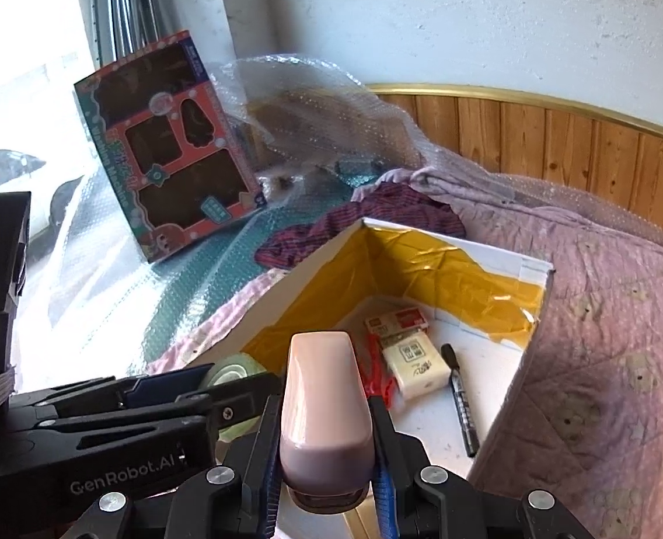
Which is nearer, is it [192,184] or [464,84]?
[464,84]

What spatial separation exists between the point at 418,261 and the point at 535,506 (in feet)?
1.148

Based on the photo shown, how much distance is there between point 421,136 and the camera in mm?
642

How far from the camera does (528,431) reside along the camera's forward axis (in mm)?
282

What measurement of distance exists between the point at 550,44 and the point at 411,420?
25.43 inches

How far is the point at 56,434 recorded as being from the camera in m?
0.077

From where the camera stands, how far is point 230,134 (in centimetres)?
72.4

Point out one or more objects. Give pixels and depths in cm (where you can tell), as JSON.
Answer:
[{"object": "pink stapler", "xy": [326, 393], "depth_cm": 9.1}, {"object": "box", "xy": [502, 404]}, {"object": "toy carton", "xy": [168, 148], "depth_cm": 69.0}, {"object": "tape roll", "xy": [233, 369]}, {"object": "striped cloth", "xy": [393, 205]}]

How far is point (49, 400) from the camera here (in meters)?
0.122

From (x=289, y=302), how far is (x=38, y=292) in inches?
31.75

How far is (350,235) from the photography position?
0.407m

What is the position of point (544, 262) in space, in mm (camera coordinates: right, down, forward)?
(201, -12, 299)

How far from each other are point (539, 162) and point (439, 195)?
22.6 centimetres

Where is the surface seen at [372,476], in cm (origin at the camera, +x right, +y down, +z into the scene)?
(1.1, 5.3, 8.2)

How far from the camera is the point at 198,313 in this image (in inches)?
20.60

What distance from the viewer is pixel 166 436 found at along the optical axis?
0.087 metres

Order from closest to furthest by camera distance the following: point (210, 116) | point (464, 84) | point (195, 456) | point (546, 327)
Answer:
point (195, 456) → point (546, 327) → point (464, 84) → point (210, 116)

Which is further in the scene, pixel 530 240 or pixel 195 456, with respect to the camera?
pixel 530 240
